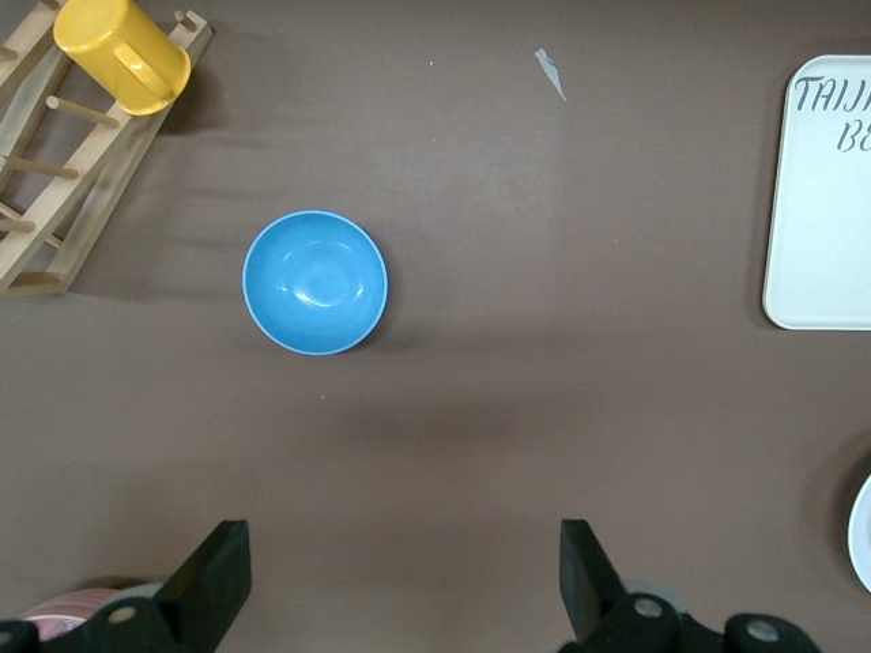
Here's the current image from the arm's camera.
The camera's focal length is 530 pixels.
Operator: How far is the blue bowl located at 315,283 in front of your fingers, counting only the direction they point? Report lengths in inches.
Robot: 14.7 inches
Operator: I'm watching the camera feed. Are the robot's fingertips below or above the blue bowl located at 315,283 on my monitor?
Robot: below
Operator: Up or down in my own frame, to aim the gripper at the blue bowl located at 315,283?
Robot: up
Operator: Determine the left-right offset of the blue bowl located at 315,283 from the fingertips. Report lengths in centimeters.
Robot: 11.6 centimeters left
